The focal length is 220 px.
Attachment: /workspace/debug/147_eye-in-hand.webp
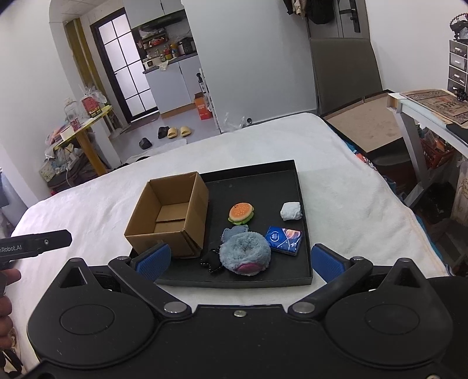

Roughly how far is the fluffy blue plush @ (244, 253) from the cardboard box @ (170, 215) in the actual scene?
27 centimetres
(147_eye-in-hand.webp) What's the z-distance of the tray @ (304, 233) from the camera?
45 centimetres
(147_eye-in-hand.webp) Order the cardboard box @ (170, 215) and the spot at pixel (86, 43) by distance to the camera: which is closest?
the cardboard box @ (170, 215)
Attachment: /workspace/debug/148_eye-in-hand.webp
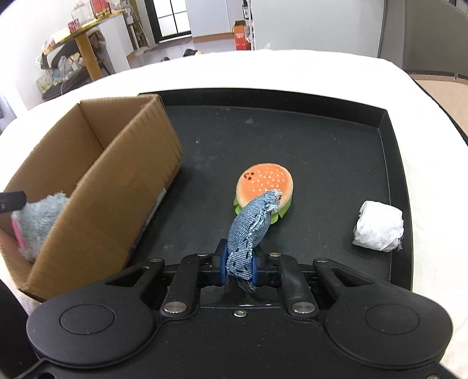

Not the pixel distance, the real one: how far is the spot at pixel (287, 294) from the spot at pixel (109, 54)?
192 centimetres
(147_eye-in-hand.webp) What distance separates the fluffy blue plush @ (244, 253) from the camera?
40 centimetres
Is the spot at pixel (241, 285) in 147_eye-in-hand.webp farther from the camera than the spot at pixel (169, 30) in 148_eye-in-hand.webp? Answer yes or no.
no
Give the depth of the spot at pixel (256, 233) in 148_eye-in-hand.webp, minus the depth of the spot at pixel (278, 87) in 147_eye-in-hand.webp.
-154 centimetres
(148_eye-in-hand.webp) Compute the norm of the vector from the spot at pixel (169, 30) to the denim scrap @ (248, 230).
340 centimetres
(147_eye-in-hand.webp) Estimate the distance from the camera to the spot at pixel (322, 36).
121 centimetres
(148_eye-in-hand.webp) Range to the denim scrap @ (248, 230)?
11 centimetres
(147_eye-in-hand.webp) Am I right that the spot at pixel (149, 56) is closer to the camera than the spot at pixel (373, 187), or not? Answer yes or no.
no
